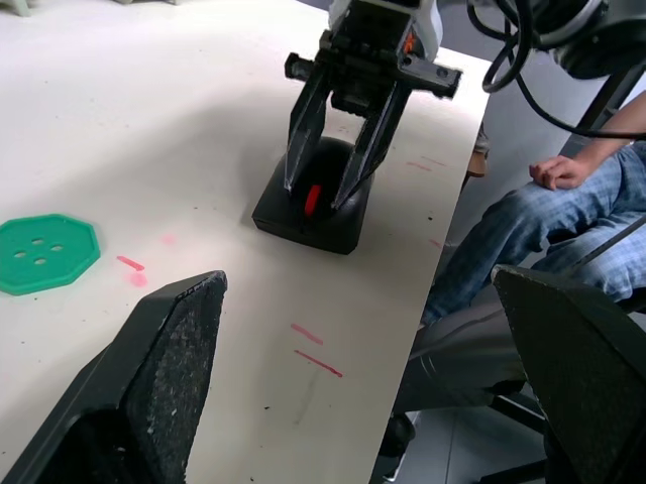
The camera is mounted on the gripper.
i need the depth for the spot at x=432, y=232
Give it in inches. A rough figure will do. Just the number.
10
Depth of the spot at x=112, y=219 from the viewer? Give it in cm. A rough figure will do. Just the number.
22
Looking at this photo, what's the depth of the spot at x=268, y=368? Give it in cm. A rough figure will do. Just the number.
17
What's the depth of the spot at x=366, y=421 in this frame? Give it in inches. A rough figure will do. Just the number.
6
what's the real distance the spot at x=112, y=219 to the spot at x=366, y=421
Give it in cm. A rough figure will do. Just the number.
17
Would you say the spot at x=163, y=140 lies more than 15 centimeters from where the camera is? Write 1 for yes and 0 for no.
1
